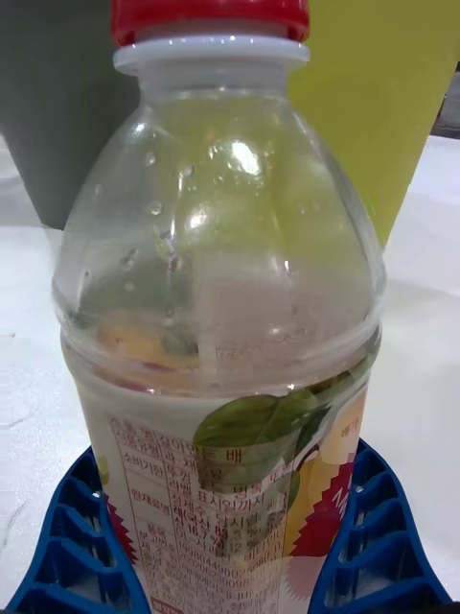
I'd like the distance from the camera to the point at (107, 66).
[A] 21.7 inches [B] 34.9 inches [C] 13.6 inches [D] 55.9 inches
[C] 13.6 inches
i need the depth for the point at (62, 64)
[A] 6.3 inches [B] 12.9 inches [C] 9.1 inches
[B] 12.9 inches
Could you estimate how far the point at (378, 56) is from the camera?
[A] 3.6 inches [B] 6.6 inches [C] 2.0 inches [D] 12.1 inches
[B] 6.6 inches
